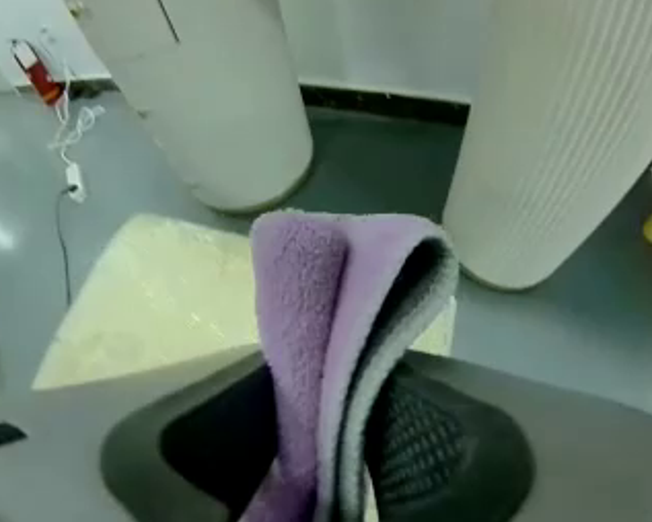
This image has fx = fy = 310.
the point at (369, 87) range from camera (mm):
848
farther from viewpoint the point at (389, 247) vs the point at (175, 58):
point at (175, 58)
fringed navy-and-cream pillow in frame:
no
cloth pixel:
(330, 336)
